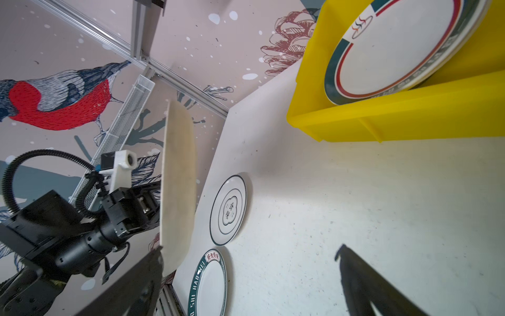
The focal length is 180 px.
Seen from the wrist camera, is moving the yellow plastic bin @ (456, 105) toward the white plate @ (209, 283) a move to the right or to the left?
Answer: left
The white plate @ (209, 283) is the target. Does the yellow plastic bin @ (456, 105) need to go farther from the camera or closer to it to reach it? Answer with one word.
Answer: farther
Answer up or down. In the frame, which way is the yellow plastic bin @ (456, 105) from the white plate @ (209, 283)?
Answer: up
